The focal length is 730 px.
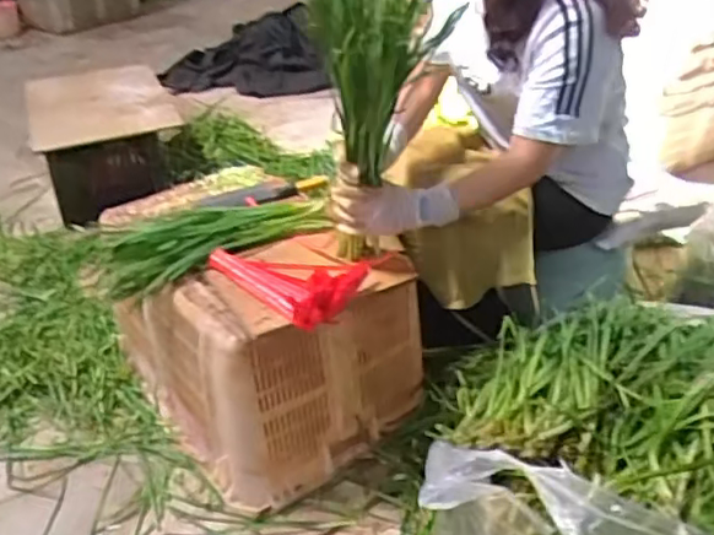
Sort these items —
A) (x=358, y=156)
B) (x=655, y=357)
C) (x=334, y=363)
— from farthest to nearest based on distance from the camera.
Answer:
(x=334, y=363)
(x=358, y=156)
(x=655, y=357)

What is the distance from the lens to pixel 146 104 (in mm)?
2082

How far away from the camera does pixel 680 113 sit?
2.175 metres

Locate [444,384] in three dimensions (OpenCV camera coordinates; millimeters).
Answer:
(172, 229, 1425)

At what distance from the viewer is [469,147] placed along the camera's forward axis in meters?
1.481

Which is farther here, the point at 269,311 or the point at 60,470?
the point at 60,470

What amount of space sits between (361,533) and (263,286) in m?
0.446

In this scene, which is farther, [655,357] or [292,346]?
[292,346]

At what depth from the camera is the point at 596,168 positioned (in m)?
1.359

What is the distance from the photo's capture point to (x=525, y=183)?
1.288 m

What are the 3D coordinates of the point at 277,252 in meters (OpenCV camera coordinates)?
(-0.139, -0.027, 1.277)

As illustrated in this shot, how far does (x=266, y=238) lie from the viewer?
1311 mm

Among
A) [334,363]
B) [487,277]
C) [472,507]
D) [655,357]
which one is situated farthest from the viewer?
[487,277]

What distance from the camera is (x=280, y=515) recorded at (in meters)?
1.247

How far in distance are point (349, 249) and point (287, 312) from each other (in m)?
0.203

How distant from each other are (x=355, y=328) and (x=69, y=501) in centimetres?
60.9

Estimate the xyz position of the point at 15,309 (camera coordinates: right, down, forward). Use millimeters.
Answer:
(-826, 102, 1761)

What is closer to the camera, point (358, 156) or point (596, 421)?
point (596, 421)

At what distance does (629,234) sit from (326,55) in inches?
31.38

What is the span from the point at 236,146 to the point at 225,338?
1.333m

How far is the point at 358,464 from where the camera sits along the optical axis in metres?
1.355

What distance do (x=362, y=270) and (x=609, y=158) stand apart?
1.844 ft

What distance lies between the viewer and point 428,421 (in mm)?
1402
